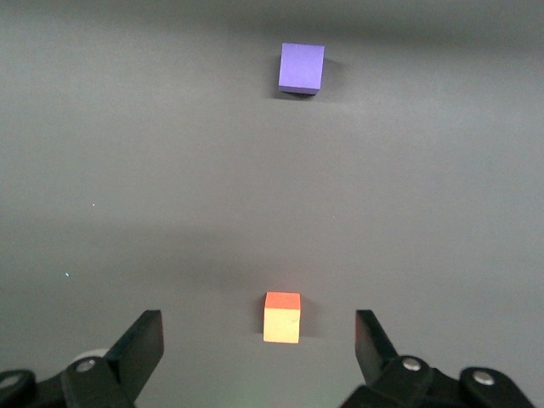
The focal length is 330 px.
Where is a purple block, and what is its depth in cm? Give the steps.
Pixel: (301, 67)
Edge pixels: (281, 66), (321, 70)
Size in pixels = √((321 - 281)² + (70 - 66)²) = 40 px
Real size ≈ 5.9 cm
Distance = focal length × real size / size in pixels = 330 × 5.9 / 40 = 48.7 cm
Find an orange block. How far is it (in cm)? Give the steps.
Pixel: (282, 306)
Edge pixels: (280, 341), (283, 292)
Size in pixels = √((283 - 280)² + (341 - 292)²) = 49 px
Real size ≈ 8.3 cm
Distance = focal length × real size / size in pixels = 330 × 8.3 / 49 = 55.9 cm
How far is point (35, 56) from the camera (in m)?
0.548
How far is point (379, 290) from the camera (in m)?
0.595
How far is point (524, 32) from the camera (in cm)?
50.7
